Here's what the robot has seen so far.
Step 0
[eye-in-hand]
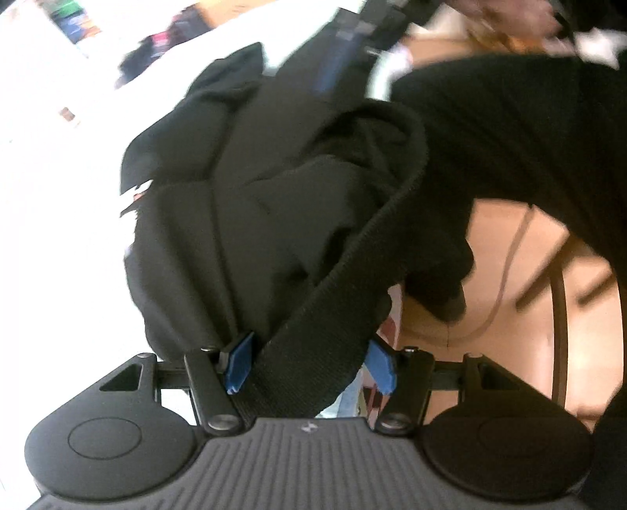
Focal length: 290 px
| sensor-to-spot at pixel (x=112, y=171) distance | 43.7 cm |
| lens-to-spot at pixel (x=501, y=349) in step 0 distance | 58.1 cm |
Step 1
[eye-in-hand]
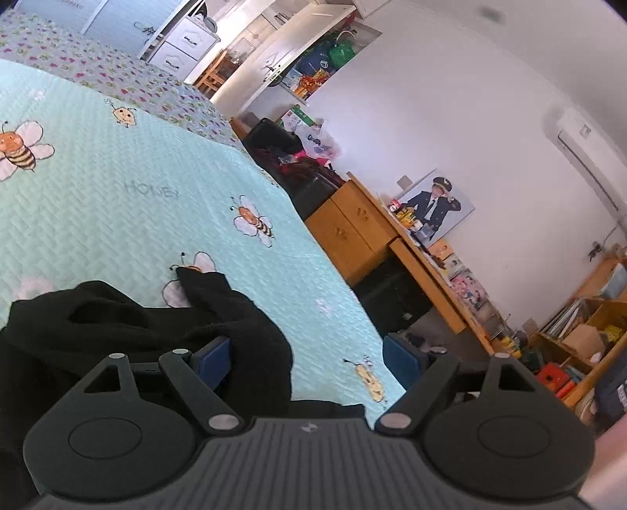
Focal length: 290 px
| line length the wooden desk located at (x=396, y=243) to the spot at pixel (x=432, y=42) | 196.6 cm |
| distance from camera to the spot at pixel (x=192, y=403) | 6.7 cm |
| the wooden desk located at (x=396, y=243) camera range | 133.3 cm |
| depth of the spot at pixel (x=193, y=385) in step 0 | 7.6 cm |
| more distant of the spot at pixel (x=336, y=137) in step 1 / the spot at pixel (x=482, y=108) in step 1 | the spot at pixel (x=336, y=137) in step 1 |
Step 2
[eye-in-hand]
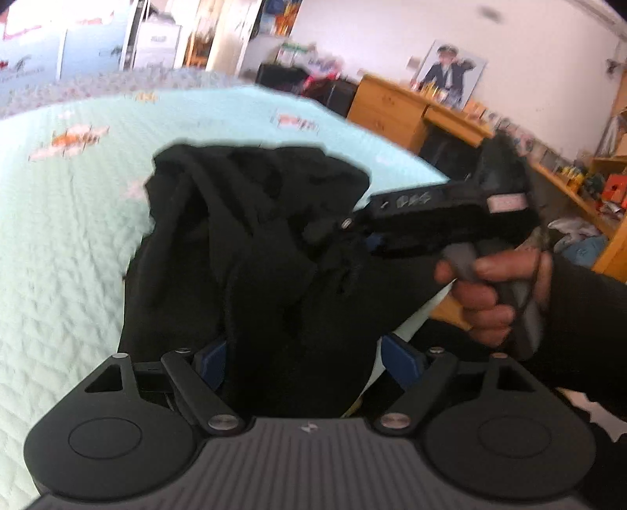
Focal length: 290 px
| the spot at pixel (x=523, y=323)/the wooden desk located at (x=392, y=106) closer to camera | the spot at pixel (x=523, y=323) |
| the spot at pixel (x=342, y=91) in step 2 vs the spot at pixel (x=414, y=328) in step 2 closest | the spot at pixel (x=414, y=328) in step 2 |
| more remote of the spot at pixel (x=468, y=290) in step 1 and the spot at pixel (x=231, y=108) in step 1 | the spot at pixel (x=231, y=108) in step 1 |
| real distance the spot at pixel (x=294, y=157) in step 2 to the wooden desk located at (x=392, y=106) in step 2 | 122.4 cm |
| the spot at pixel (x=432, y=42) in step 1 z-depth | 177.6 cm |
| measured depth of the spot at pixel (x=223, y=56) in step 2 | 233.6 cm |
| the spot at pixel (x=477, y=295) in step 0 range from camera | 65.9 cm |
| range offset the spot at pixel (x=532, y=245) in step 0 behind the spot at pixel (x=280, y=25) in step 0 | 18.4 cm |
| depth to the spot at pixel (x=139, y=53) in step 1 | 142.8 cm |
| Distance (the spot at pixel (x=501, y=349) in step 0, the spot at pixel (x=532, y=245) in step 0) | 31.6 cm |
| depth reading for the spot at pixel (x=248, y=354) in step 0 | 12.3 cm |
